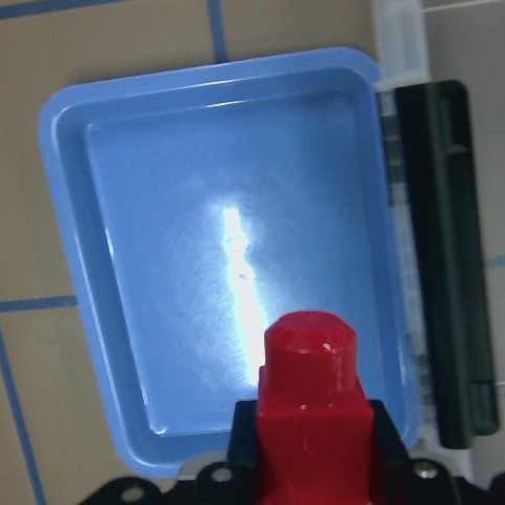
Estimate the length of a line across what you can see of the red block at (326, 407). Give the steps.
True span ≈ 3.1 cm
Endpoints: (256, 407), (371, 407)
Span in pixels = 371 - 256 = 115 px
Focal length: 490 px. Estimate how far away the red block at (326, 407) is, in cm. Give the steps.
Distance = focal length · true span / span in pixels = 490 · 3.1 / 115 = 13.2 cm
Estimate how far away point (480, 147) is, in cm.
36.1
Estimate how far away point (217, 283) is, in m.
0.395
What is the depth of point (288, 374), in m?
0.134
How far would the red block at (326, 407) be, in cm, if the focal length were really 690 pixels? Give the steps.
Distance = focal length · true span / span in pixels = 690 · 3.1 / 115 = 18.6 cm
